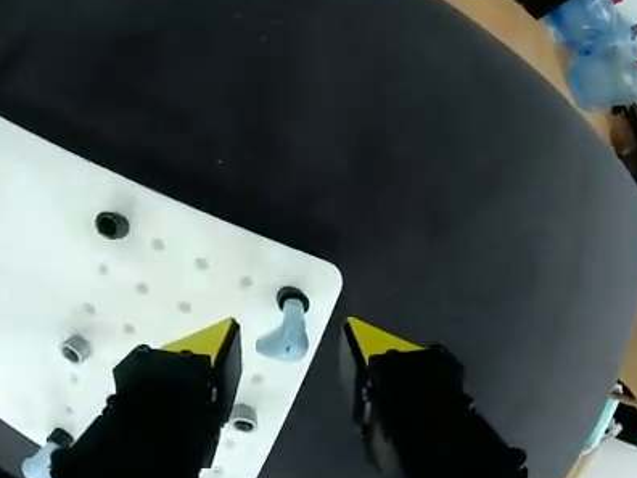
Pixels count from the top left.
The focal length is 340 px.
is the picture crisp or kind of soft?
it's a bit soft and low-res, but the main objects are still easy to make out.
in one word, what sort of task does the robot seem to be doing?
manipulation
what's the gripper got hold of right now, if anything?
nothing, the jaws are open
Tell me how far into the scene the light blue earbud at <282, 329> sits, measured from the camera. Measure in centimetres.
11.2 centimetres.
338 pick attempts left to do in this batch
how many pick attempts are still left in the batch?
there are 338 pick attempts left.
